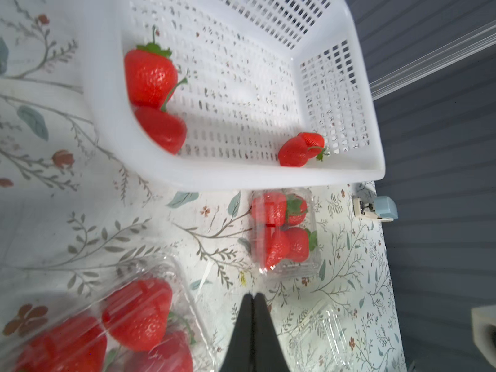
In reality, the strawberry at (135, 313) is 4 cm wide.
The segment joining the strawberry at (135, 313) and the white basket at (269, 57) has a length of 35 cm.
